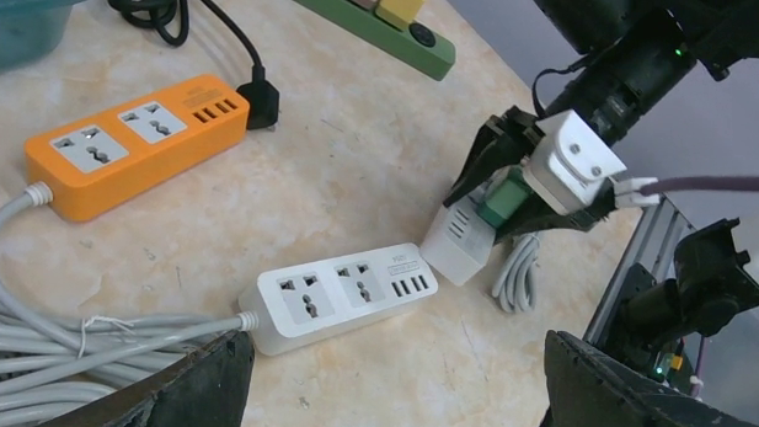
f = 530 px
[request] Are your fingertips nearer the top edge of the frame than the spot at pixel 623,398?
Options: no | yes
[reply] yes
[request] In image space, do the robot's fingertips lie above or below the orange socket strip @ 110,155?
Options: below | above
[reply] below
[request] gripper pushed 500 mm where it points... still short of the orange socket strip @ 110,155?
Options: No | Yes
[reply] No
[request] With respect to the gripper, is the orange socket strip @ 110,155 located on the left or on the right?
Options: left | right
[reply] left
